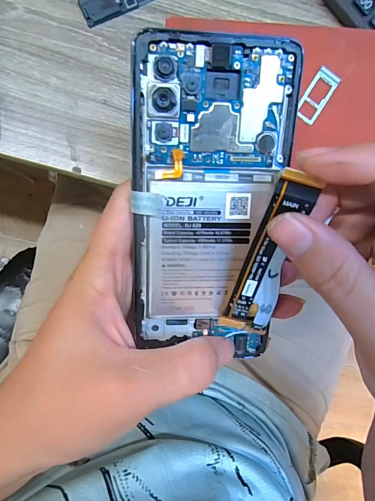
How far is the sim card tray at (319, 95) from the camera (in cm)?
21.0
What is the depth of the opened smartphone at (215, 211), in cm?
16.3
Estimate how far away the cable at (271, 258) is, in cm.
15.7
